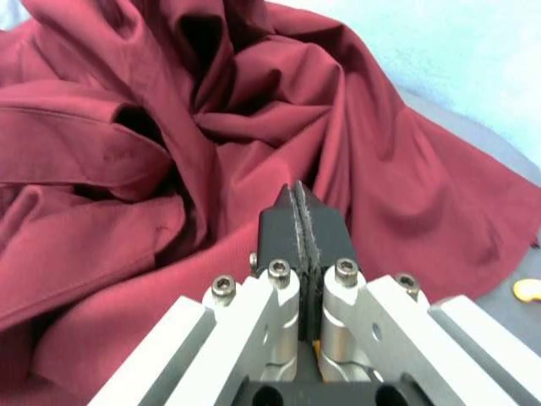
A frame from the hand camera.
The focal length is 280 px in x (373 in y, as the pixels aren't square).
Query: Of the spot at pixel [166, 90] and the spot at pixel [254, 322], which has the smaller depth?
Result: spot at pixel [254, 322]
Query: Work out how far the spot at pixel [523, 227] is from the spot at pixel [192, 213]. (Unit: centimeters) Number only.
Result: 28.2
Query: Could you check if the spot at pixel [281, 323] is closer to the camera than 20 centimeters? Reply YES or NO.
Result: YES
